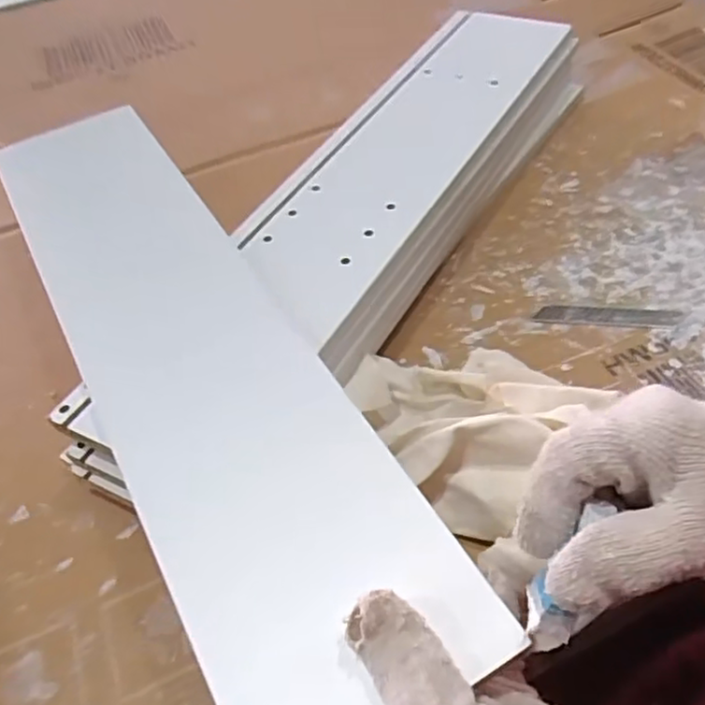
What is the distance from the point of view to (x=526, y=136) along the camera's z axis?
610 mm

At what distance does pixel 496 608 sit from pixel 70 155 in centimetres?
45.8

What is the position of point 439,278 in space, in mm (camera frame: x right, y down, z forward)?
(68, -56, 525)

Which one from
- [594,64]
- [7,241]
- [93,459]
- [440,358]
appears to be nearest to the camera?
[93,459]

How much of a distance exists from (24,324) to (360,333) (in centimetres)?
28.1

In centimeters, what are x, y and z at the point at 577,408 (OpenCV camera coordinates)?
(12.8, 3.2, 37.5)

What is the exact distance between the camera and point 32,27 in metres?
0.890

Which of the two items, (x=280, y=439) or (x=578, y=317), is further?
(x=578, y=317)

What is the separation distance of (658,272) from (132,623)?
427 mm

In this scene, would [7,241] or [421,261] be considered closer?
[421,261]

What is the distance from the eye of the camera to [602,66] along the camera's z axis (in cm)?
71.2

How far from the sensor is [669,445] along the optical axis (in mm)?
235

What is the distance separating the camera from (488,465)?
36.8 centimetres

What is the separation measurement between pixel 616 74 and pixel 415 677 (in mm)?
657

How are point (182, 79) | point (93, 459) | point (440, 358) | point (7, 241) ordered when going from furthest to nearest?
point (182, 79)
point (7, 241)
point (440, 358)
point (93, 459)

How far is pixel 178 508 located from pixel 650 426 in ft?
0.739

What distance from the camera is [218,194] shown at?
0.671 meters

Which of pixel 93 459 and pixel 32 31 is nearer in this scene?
pixel 93 459

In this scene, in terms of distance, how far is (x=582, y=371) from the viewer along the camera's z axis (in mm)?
443

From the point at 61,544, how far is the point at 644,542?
1.097 ft

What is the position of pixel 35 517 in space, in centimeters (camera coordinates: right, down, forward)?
(-19.4, 10.2, 42.9)

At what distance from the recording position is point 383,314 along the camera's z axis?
1.499ft

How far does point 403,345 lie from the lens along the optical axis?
48.0 centimetres
